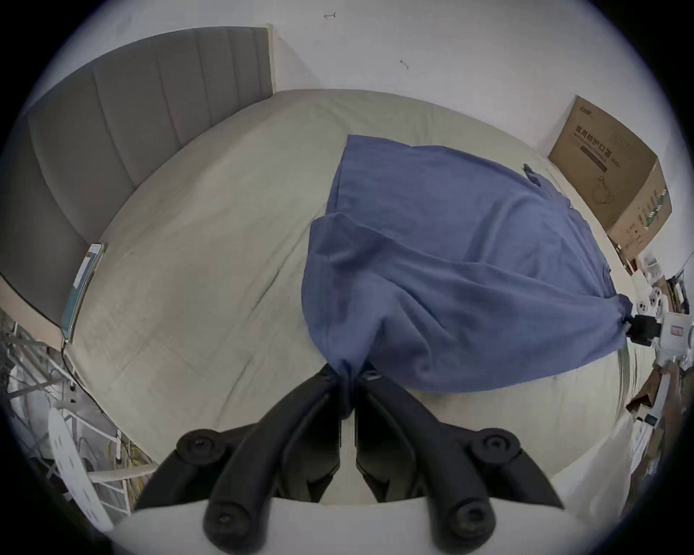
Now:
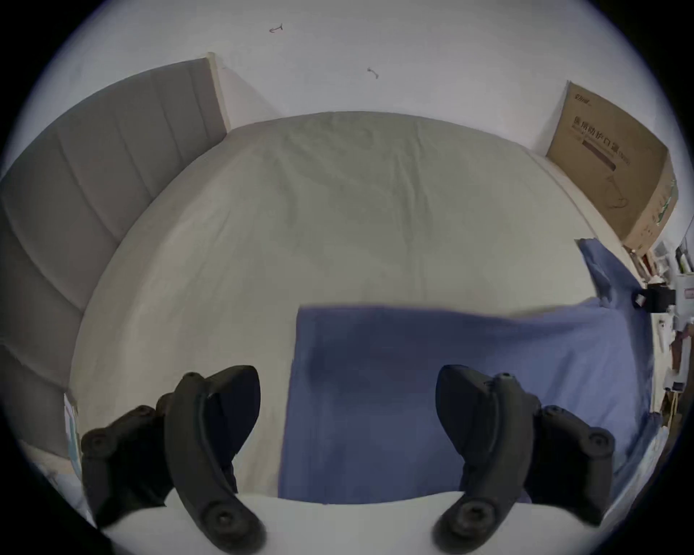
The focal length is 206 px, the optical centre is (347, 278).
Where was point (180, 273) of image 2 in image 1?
[269, 146]
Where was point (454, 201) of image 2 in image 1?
[451, 146]
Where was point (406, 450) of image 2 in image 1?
[425, 215]
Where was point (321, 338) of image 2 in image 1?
[374, 168]
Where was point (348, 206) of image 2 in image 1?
[385, 134]
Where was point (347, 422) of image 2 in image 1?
[390, 196]
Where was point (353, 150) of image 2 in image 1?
[386, 113]
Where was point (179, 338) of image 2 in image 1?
[272, 167]
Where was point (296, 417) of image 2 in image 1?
[360, 191]
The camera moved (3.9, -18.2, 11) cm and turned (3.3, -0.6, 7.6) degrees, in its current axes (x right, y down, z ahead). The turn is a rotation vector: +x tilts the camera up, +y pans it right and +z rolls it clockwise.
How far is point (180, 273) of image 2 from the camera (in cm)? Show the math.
Match in image 1: (269, 146)
Lens distortion: too large to triangulate
Depth by eye: about 19.0 cm
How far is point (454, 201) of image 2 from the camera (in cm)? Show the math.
Match in image 1: (451, 146)
Lens distortion: too large to triangulate
Depth by eye: about 25.1 cm
